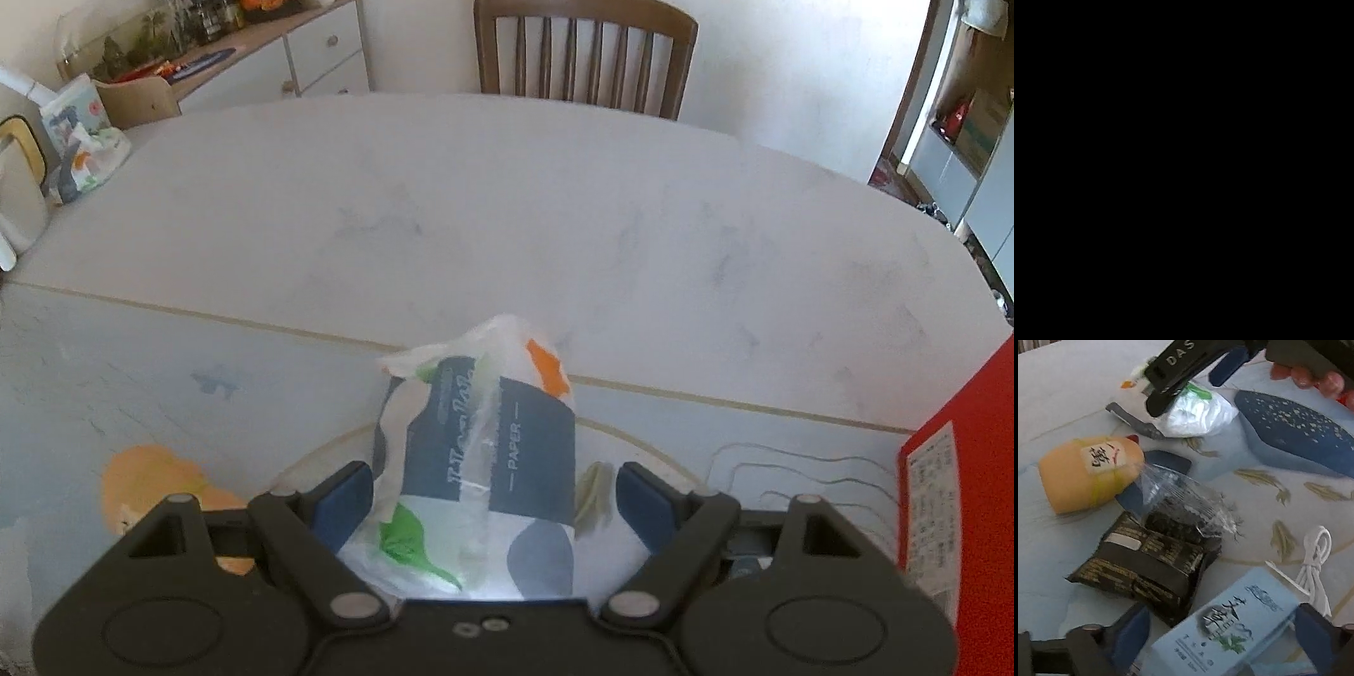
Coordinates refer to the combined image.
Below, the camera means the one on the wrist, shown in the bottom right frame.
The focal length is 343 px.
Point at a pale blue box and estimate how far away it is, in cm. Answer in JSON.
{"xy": [1222, 640], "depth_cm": 13.9}
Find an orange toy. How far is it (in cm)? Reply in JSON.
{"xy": [1090, 473], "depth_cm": 19.7}
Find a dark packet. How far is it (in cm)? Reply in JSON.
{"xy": [1144, 567], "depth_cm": 17.0}
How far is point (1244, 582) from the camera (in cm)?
15.8
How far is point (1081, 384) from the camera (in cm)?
36.3
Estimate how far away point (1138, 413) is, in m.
0.319
